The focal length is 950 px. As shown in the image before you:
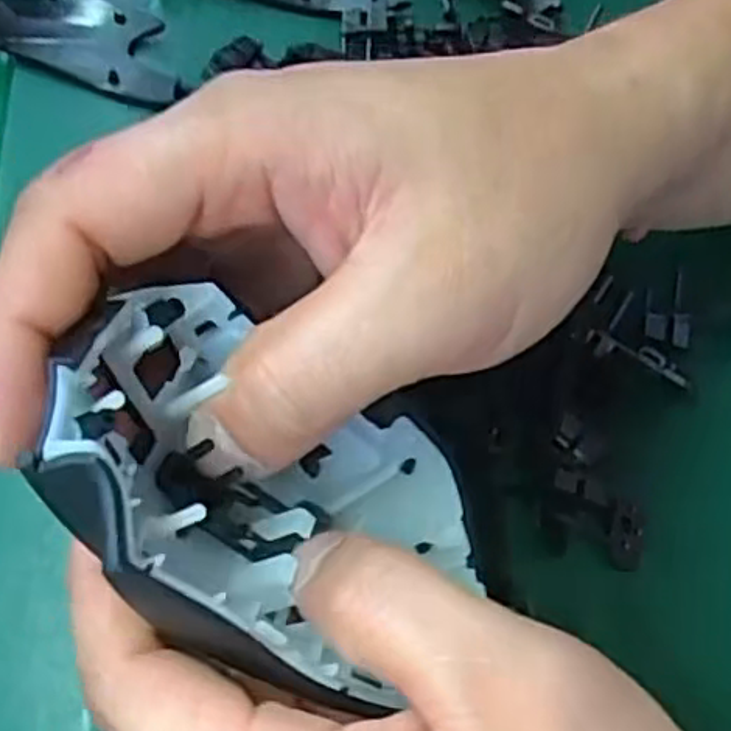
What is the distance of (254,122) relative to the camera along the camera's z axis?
0.611 ft

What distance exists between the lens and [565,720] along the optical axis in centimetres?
16.4

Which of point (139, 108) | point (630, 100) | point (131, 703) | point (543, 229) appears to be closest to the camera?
point (131, 703)

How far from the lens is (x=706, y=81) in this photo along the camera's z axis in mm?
226

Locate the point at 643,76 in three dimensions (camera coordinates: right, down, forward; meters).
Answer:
(0.062, -0.064, 0.220)

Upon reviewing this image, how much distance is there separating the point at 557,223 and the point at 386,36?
0.576 ft

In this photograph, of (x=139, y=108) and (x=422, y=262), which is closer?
(x=422, y=262)

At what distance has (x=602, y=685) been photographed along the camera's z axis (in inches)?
6.80

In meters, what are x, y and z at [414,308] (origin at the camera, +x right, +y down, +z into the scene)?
(0.009, -0.011, 0.183)

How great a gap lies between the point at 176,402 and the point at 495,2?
0.22m

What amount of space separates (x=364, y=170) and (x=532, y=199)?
0.04 metres

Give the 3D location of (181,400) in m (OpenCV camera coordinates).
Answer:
(-0.041, 0.008, 0.207)

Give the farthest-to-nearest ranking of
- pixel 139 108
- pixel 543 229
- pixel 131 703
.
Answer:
pixel 139 108, pixel 543 229, pixel 131 703

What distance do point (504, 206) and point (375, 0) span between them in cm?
18.9

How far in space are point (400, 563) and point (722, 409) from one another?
179 millimetres

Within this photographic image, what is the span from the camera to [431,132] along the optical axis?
19.2 cm

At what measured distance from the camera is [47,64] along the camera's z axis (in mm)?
341

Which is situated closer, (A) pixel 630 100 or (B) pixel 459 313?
(B) pixel 459 313

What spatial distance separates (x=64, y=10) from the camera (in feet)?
1.13

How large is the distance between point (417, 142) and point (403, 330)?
1.50 inches

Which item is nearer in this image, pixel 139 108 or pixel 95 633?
pixel 95 633

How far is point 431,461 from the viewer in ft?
0.76

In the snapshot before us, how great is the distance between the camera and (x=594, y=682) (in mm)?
172
